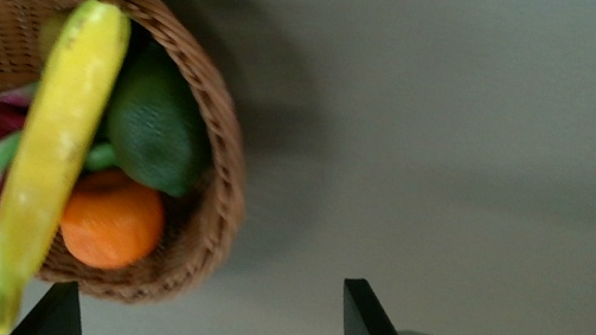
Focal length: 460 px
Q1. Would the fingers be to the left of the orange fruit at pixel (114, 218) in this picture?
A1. no

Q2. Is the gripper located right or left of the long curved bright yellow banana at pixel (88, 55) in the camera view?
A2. right

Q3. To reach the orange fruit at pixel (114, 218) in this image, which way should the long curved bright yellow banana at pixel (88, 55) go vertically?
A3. down

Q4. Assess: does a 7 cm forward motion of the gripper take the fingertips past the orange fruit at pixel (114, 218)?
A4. no

